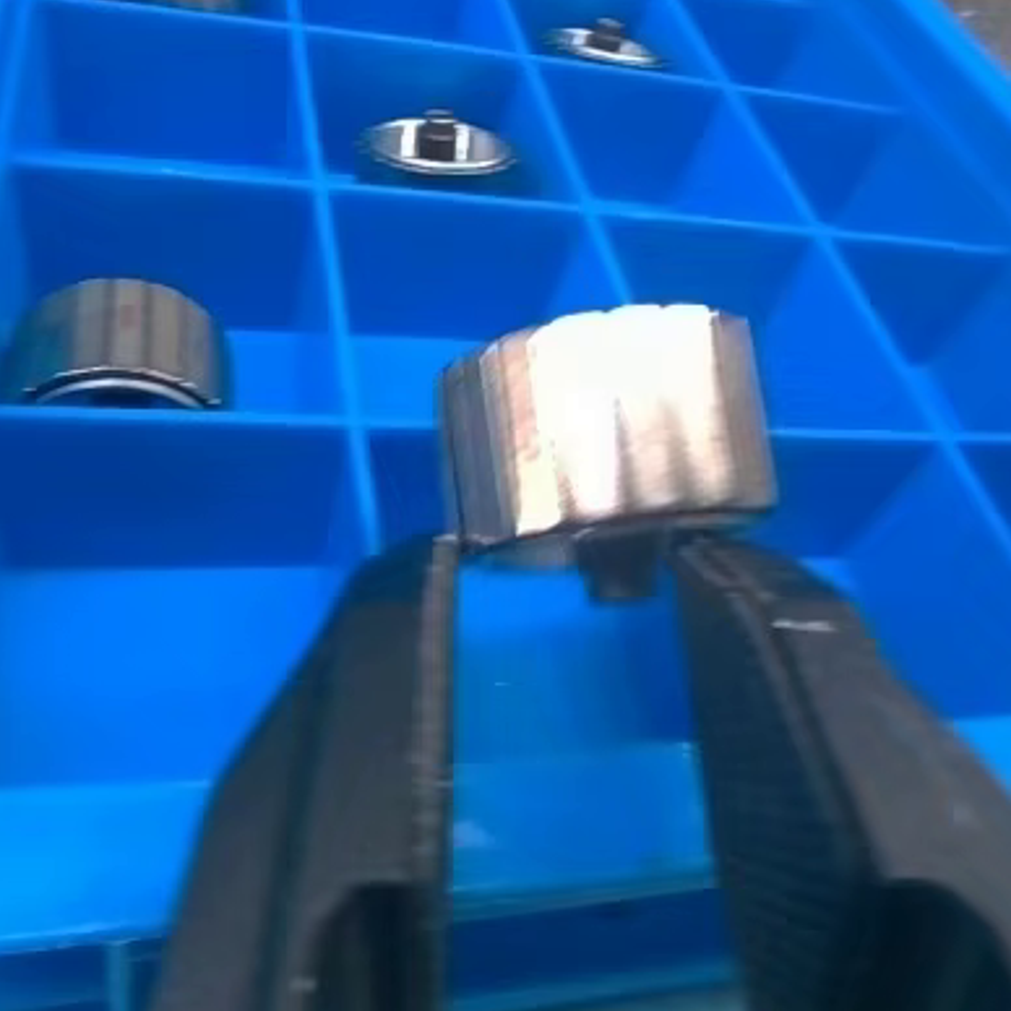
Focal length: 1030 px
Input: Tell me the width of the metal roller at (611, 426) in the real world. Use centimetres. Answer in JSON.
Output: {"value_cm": 3.2}
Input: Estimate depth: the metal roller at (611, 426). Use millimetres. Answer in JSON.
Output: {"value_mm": 96}
